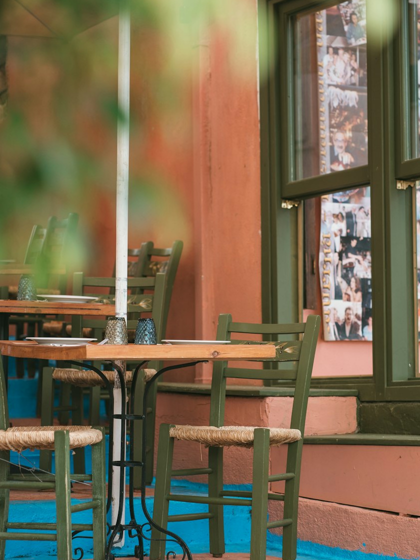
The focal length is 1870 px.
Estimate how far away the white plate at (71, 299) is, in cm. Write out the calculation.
Edges: (37, 297), (98, 300)
Physical size ~ 28.8 cm
Size in pixels = sqrt((98 - 37)**2 + (300 - 297)**2) = 61 px
Distance from the camera = focal length * physical size / size in pixels = 1870 * 28.8 / 61 = 882.9 cm
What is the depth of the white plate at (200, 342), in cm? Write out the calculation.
Edges: (160, 342), (231, 342)
Physical size ~ 24.4 cm
Size in pixels = 231 - 160 = 71 px
Distance from the camera = focal length * physical size / size in pixels = 1870 * 24.4 / 71 = 642.6 cm
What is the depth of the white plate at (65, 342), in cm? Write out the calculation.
Edges: (24, 339), (97, 340)
Physical size ~ 24.6 cm
Size in pixels = sqrt((97 - 24)**2 + (340 - 339)**2) = 73 px
Distance from the camera = focal length * physical size / size in pixels = 1870 * 24.6 / 73 = 630.2 cm
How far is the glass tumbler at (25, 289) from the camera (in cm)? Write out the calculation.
Edges: (26, 274), (26, 300)
Physical size ~ 12.1 cm
Size in pixels = 300 - 274 = 26 px
Distance from the camera = focal length * physical size / size in pixels = 1870 * 12.1 / 26 = 870.3 cm
